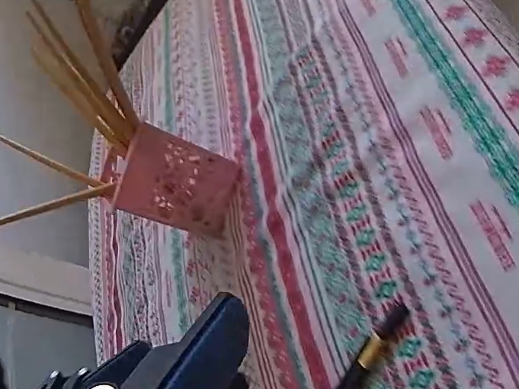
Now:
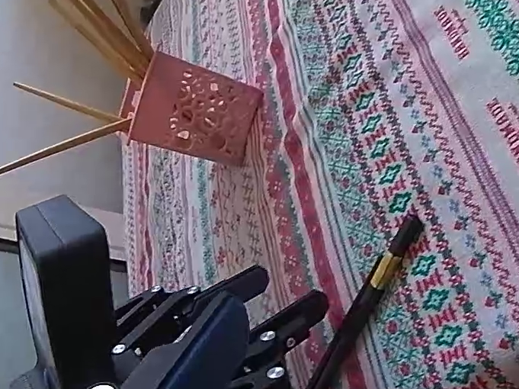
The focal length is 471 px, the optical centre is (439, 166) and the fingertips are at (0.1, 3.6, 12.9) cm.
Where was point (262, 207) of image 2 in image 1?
[242, 280]
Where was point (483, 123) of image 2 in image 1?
[466, 222]
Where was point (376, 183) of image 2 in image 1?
[362, 270]
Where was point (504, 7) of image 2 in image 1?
[486, 112]
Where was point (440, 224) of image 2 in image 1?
[425, 312]
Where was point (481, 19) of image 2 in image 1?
[464, 122]
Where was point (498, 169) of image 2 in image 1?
[481, 265]
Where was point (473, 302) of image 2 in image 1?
[458, 382]
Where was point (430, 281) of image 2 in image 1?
[416, 363]
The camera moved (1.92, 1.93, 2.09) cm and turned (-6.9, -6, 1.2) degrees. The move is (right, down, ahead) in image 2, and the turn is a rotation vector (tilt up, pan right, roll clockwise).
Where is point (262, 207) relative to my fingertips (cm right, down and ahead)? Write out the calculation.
Same point in image 1: (242, 280)
Lens distortion: too large to triangulate
Depth: about 32.8 cm
Right of the camera: about -13.0 cm
Down from the camera: about 3.0 cm
Offset = (right, down, depth) - fingertips = (-13.0, 3.0, 32.8) - (0.1, 3.6, 12.9) = (-13.1, -0.6, 19.9) cm
If I closed now, would that point be between the fingertips? no
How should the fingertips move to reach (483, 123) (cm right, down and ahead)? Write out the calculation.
Same point in image 1: (466, 222)
Lens distortion: small
With the camera's turn undone = (466, 222) rotated by (6.9, 6, -1.2) degrees = (516, 164)
Disparity in y = 164 - 123 = 41 px
Pixels from centre = 164 - 166 = -2 px
Depth = (focal length * move down - pixels from centre * move ahead) / disparity = (471 * 1.93 - (-2) * 2.09) / 41 = (909.03 - (-4.18)) / 41 = 913.21 / 41 = 22.3 cm
Right of the camera = (x - centre x) * depth / focal length = (483 - 439) * 22.3 / 471 = 2.1 cm
Down from the camera = (y - centre y) * depth / focal length = (123 - 166) * 22.3 / 471 = -2.0 cm
Offset = (right, down, depth) - fingertips = (2.1, -2.0, 22.3) - (0.1, 3.6, 12.9) = (2.0, -5.6, 9.4) cm
If I closed now, would that point be between the fingertips? no
